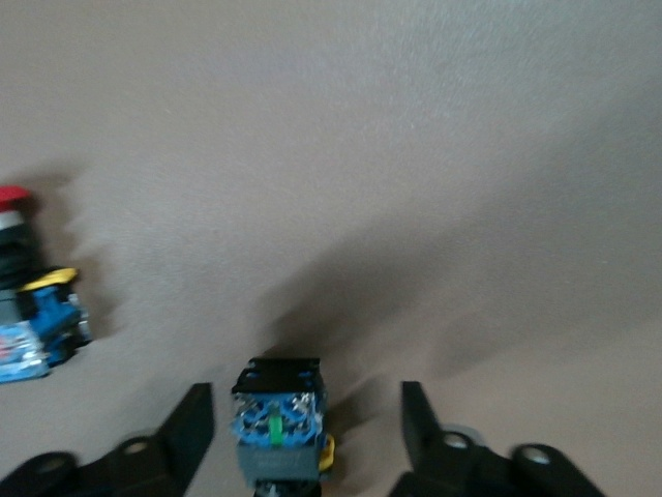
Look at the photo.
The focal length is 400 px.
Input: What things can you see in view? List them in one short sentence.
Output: I can see two black gripper fingers, a small blue, black and grey assembly with green and yellow parts, and a partly visible blue and black one with red and yellow parts, on a pale surface.
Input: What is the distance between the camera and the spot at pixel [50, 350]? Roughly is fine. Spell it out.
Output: one hundred fifty-six millimetres
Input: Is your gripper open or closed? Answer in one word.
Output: Open
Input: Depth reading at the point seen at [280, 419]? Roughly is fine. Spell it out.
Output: one hundred fifty millimetres
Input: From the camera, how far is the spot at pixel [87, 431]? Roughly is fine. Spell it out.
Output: one hundred ninety-three millimetres
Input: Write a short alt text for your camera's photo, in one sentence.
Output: Two small multicoloured assemblies rest on a plain pale surface, with black gripper fingers at the bottom edge.
